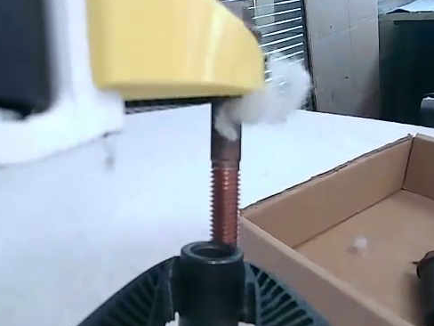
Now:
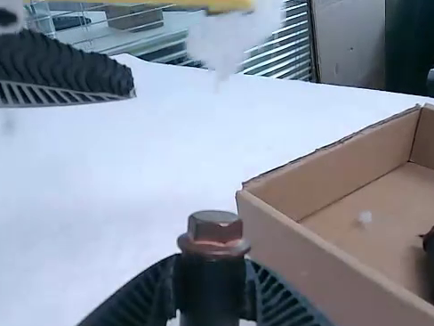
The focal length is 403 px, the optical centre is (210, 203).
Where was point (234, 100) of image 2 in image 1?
hidden
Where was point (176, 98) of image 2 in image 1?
[176, 124]
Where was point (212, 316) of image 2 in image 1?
moved
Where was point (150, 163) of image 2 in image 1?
[149, 188]
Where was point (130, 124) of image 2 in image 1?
[130, 149]
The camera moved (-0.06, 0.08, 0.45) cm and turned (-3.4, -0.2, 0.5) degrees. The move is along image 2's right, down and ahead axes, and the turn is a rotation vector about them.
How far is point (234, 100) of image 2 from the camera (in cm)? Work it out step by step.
Same point in image 1: hidden, so can't triangulate
Depth ≈ 45.2 cm
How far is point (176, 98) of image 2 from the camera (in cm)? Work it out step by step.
Same point in image 1: (176, 124)
Lens distortion: small
Corrected for the turn = (176, 124) rotated by (3.4, 0.2, -0.5) degrees = (176, 99)
Shift in y = 99 - 98 = 1 px, too small to triangulate
Depth ≈ 49.1 cm
